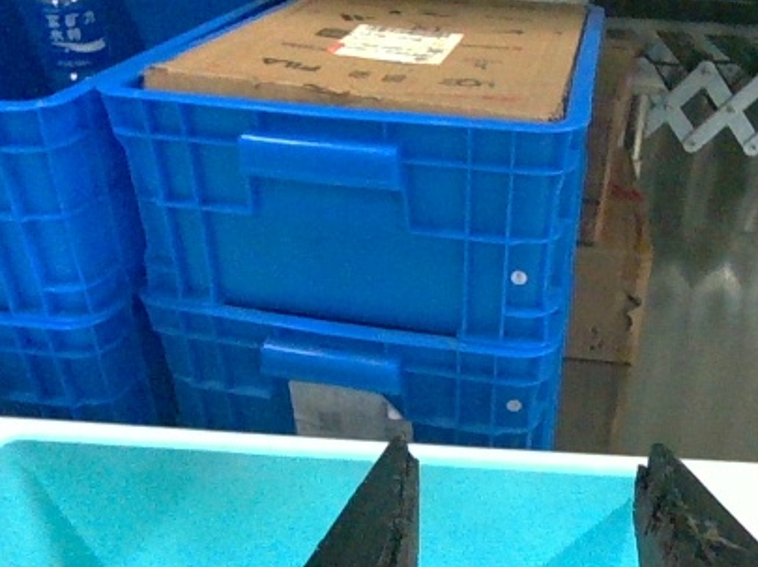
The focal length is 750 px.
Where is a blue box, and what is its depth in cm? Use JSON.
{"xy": [468, 393], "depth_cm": 55.1}
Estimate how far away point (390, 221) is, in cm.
49.4
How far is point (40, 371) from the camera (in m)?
0.563
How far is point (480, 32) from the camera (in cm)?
70.1
